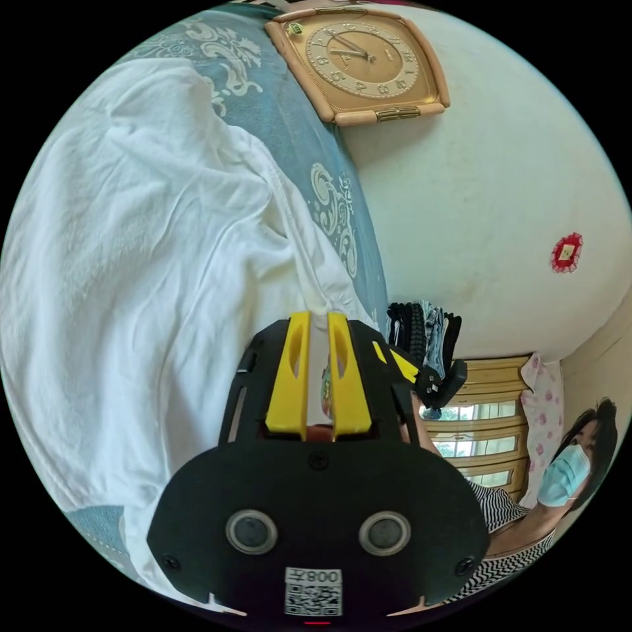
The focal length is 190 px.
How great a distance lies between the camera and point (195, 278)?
0.092 m

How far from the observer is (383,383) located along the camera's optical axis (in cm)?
7.5

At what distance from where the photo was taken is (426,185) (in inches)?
19.02

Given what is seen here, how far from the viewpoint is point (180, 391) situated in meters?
0.078

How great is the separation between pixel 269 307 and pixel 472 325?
5.049 feet

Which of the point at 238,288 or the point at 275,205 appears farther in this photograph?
the point at 275,205

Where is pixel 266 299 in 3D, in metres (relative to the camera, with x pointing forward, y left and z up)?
(0.149, 0.040, 0.014)

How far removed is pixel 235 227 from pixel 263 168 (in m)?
0.071

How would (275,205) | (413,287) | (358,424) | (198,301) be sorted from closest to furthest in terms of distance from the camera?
(358,424), (198,301), (275,205), (413,287)

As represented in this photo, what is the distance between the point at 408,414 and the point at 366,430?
1.9 cm

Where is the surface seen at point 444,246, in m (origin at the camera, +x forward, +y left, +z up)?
(0.669, -0.564, 0.311)

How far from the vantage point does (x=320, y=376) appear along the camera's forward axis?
242 mm

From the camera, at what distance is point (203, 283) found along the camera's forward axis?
0.319ft

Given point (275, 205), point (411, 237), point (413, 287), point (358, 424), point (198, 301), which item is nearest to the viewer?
point (358, 424)

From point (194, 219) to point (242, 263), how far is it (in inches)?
1.79

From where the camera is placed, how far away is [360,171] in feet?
1.673

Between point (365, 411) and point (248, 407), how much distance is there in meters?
0.046

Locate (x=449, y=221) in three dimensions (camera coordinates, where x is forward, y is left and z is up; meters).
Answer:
(0.566, -0.524, 0.379)

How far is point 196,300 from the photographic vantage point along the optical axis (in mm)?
93

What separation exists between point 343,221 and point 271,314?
1.009ft

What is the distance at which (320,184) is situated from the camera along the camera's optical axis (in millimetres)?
274

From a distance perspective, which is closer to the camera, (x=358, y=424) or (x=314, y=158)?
(x=358, y=424)

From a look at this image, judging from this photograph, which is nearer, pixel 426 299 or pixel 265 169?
pixel 265 169
